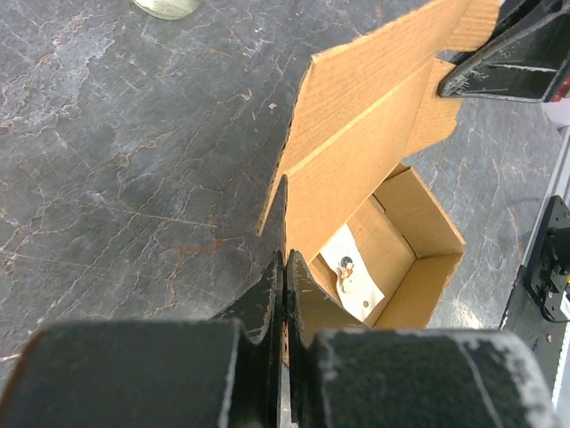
[request] Depth to the point at x=479, y=310, please. Measure in cm.
[reply] Approx. 39.1cm
[request] Of the point at x=554, y=177 and the point at x=142, y=228, which lies nearer to the camera?
[reply] The point at x=142, y=228
[request] Tell me how far into the scene the point at x=496, y=180 sits, measured from the camera. Measure in cm.
[reply] Approx. 47.7cm
[request] What distance separates the point at x=161, y=136 from the camera in cm?
[reply] Approx. 25.0cm
[request] How much distance lies between the point at x=479, y=310 and the point at x=161, y=136, point to point in cm?
[reply] Approx. 37.5cm
[request] Range to the point at x=36, y=265 in cm?
[reply] Approx. 19.6cm
